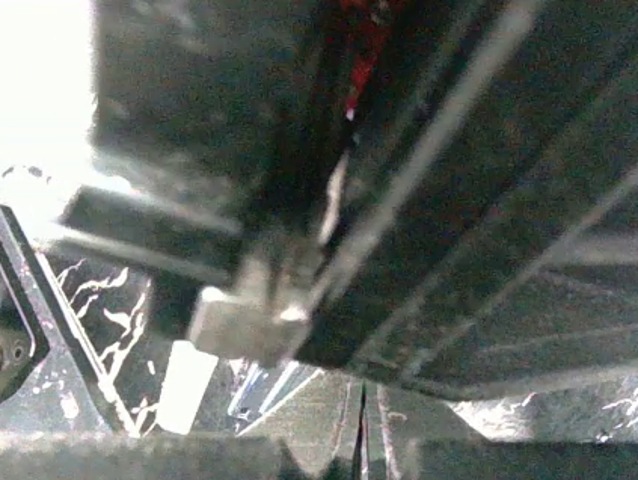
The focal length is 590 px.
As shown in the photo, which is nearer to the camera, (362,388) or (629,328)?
(629,328)

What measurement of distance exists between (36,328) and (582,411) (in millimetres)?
313

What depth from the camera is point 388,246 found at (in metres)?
0.037

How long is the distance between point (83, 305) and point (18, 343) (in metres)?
0.053

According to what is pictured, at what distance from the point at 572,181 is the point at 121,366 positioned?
1.068ft

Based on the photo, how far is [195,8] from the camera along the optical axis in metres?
0.030

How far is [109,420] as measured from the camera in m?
0.328

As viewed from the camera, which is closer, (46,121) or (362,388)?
(362,388)

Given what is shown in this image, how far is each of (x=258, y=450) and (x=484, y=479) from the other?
0.013m

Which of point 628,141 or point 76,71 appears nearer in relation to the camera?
point 628,141

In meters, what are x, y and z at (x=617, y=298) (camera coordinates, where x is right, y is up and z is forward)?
(0.032, -0.006, 0.061)

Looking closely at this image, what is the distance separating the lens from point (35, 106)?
43.0 centimetres

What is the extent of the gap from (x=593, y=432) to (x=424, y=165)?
0.204 metres

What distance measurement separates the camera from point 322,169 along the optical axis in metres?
0.046

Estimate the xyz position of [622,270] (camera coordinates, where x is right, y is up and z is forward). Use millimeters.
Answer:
(31, -3, 59)

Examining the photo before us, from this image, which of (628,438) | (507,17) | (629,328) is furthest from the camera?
(628,438)

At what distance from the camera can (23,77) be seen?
0.448 meters

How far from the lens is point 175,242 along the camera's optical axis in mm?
38

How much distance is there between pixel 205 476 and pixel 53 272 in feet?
1.233

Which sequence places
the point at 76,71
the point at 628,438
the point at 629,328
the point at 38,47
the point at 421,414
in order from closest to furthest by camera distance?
1. the point at 629,328
2. the point at 421,414
3. the point at 628,438
4. the point at 76,71
5. the point at 38,47

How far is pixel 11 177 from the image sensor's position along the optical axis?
1.389ft

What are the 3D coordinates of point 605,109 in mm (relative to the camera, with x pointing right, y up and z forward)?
(15, 7, 29)

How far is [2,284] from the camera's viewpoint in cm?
39.3
